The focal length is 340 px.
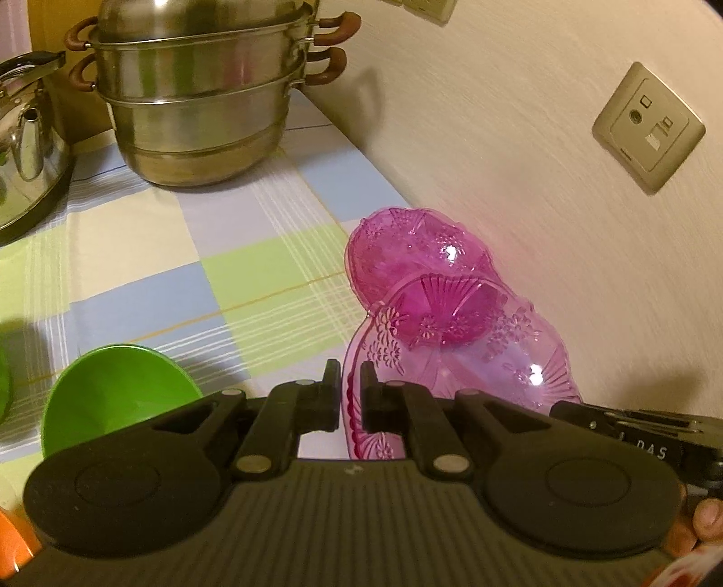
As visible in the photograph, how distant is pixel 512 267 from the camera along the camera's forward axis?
0.37 m

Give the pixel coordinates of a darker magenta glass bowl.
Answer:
[407, 253]

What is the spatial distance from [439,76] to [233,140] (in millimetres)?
263

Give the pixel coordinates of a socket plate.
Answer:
(649,127)

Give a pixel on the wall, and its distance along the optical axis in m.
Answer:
[520,158], 0.312 m

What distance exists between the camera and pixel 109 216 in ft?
1.13

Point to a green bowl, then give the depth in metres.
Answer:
[113,398], 0.215 metres

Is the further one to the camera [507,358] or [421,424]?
[507,358]

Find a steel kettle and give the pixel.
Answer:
(27, 149)

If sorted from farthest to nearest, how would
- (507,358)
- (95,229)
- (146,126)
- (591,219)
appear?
(95,229), (146,126), (591,219), (507,358)

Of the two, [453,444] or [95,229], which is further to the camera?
[95,229]

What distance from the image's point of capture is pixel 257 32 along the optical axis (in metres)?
0.25

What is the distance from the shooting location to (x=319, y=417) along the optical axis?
0.321 ft

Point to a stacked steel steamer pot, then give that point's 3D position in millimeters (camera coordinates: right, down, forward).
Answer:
(199, 104), at (-161, -192, 291)

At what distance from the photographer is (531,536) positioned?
3.7 centimetres

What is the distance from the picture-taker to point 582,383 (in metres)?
0.33

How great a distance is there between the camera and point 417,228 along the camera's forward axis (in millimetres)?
399

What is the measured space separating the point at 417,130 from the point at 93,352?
0.45m

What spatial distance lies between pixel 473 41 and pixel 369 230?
25.7 centimetres

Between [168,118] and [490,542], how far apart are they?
1.311 feet

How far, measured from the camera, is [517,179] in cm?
32.6

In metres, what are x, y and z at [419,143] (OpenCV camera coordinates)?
(0.090, -0.196, 0.426)

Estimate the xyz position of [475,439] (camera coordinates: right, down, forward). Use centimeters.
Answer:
(3.1, 3.9, 7.6)
